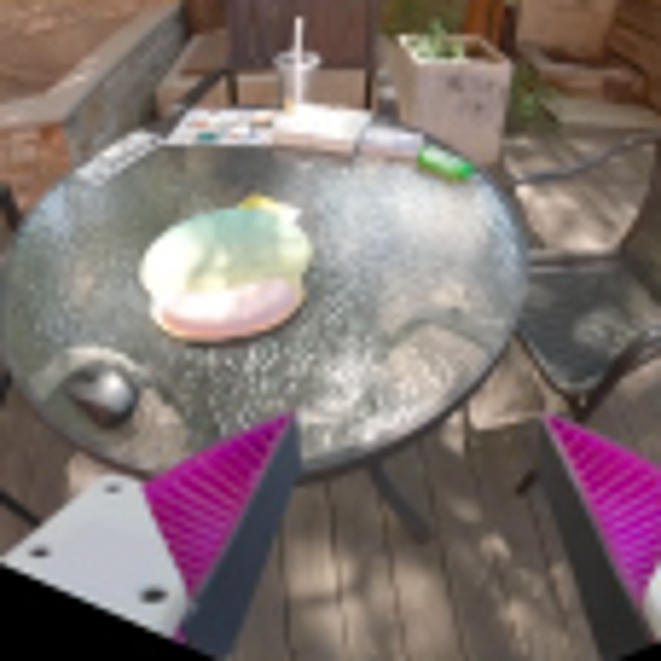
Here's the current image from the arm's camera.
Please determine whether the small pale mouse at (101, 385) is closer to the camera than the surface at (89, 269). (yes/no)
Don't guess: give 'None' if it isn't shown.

yes

